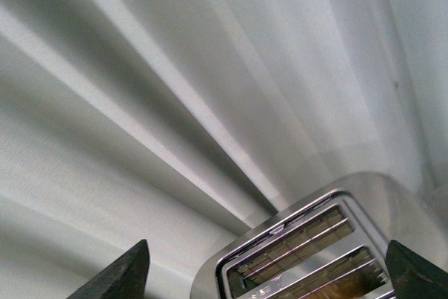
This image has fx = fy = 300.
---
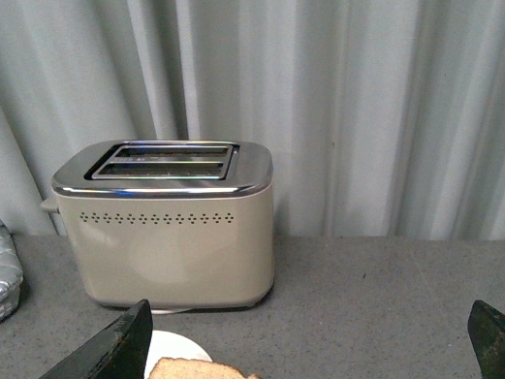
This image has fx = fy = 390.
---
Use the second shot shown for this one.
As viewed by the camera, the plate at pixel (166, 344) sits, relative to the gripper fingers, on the left.
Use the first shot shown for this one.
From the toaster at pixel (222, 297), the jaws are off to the right as seen in the photo.
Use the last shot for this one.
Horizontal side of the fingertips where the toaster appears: left
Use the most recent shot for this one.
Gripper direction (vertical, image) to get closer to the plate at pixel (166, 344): down.
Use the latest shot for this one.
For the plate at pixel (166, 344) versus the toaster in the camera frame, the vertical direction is down.
